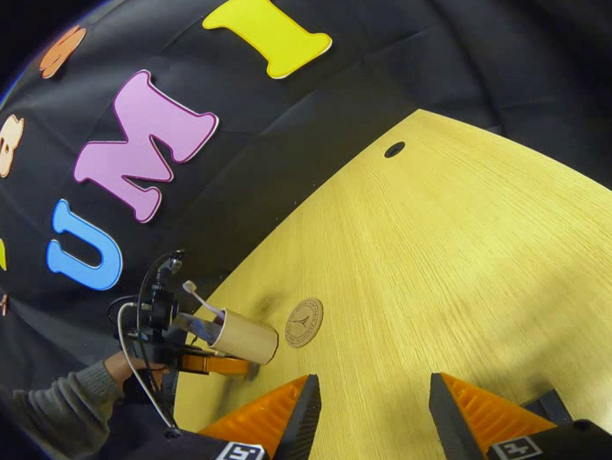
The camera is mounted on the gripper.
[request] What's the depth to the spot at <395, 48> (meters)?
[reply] 0.52 m
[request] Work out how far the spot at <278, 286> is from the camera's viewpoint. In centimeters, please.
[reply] 56 cm
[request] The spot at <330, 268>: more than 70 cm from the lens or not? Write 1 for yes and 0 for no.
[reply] 0
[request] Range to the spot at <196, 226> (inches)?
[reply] 30 in
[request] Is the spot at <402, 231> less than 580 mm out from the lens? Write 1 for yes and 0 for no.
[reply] 1
